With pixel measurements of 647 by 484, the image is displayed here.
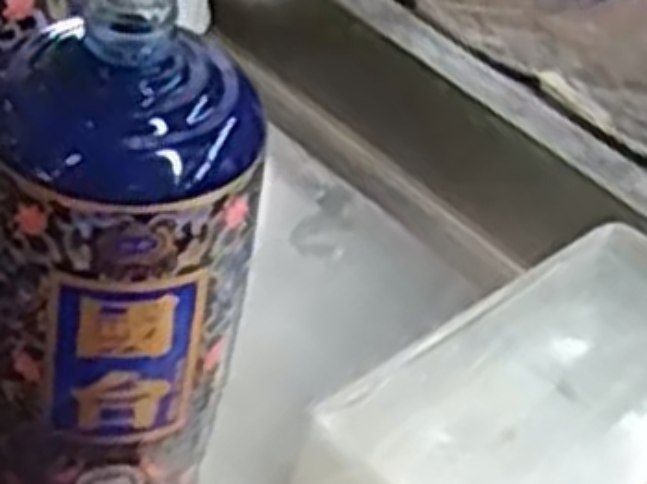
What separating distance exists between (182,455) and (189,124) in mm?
122

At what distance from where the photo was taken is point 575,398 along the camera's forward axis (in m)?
0.488

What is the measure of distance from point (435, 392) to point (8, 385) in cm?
14.3

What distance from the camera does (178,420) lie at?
1.413 ft

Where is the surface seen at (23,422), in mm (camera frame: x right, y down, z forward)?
(-91, 55, 428)

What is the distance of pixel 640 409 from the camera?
490 mm

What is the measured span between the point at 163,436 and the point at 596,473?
0.139 metres

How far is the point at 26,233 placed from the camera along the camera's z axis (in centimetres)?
37.8

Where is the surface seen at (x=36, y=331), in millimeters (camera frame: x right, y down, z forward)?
(-82, 26, 399)

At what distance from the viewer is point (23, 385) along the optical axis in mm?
416

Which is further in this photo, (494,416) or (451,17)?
(451,17)

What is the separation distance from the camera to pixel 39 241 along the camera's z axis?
1.238 ft

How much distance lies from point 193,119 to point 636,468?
0.193 m

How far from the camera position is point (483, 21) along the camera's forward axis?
0.684m

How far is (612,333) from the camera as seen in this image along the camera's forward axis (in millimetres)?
514

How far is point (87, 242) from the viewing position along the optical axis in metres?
0.374

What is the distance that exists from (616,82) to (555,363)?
0.706 feet

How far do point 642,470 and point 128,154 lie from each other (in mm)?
204

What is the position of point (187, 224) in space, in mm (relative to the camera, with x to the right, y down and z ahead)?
(-36, -5, 378)
